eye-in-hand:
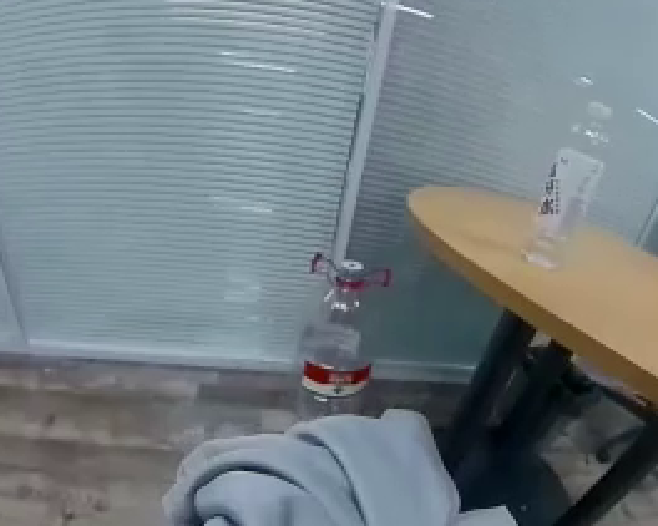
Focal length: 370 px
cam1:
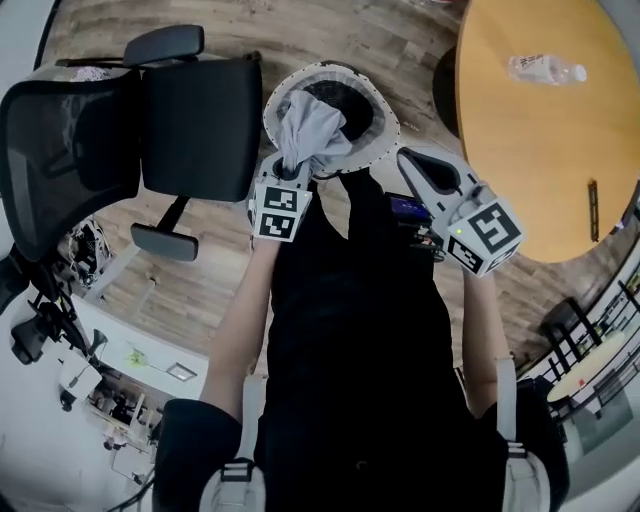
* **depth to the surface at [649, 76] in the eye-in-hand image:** 96 cm
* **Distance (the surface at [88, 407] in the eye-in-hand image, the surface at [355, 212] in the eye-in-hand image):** 101 cm
